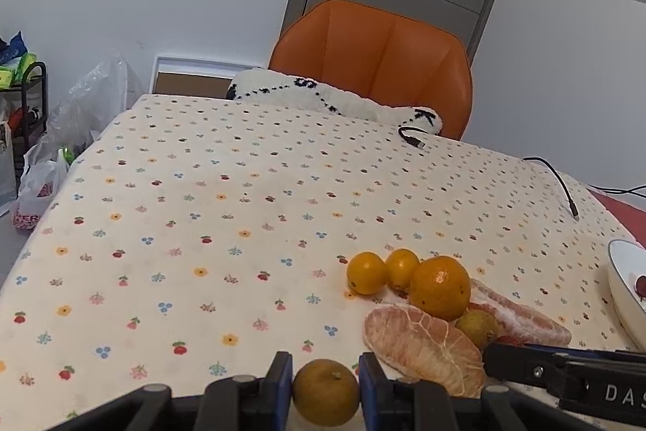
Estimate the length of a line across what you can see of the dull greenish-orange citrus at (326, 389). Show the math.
True size ~ 2.5 cm
Edges: (326, 359), (326, 428)
Size in the image = 428 - 359 = 69 px
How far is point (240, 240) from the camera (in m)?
0.258
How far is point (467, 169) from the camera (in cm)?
49.0
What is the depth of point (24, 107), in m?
1.186
